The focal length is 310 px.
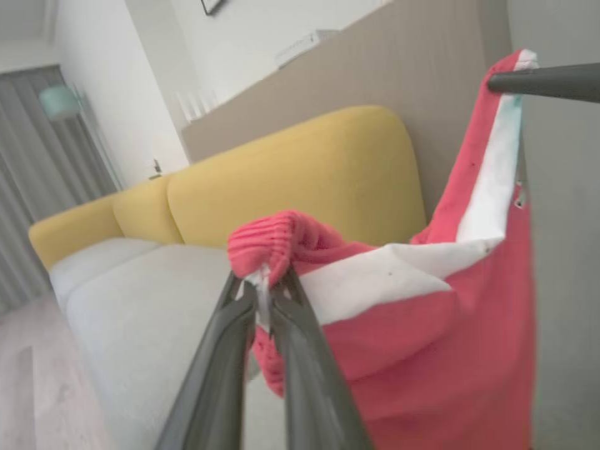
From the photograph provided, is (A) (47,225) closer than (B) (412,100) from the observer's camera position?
No

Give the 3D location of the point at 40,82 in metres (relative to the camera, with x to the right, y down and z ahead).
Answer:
(-2.503, -1.403, 2.668)

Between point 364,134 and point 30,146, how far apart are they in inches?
130.93

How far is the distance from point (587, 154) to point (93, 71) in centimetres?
290.9

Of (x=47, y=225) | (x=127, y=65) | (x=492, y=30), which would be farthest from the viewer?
(x=47, y=225)

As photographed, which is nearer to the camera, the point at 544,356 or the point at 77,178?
the point at 544,356

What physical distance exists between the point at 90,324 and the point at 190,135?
1.193 meters

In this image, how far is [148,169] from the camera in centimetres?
226.1

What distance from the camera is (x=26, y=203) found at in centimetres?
256.5

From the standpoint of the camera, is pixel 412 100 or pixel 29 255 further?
pixel 29 255

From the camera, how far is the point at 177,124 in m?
1.727

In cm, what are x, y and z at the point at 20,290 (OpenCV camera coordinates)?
(-263.1, 61.2, 250.5)

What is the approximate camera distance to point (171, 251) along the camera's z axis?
128.9 cm

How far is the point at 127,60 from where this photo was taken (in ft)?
5.832

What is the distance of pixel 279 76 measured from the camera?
43.95 inches

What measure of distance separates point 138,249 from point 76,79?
2.151 m

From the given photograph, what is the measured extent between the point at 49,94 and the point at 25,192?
3.171 ft

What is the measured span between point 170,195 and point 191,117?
587mm

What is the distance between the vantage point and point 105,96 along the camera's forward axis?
88.83 inches

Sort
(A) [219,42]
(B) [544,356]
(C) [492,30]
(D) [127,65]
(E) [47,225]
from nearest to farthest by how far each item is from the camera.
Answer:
(B) [544,356], (C) [492,30], (A) [219,42], (D) [127,65], (E) [47,225]

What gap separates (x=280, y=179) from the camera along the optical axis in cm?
84.6

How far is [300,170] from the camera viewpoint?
79.1 cm

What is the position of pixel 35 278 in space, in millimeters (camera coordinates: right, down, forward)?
(-2541, 511, 2598)
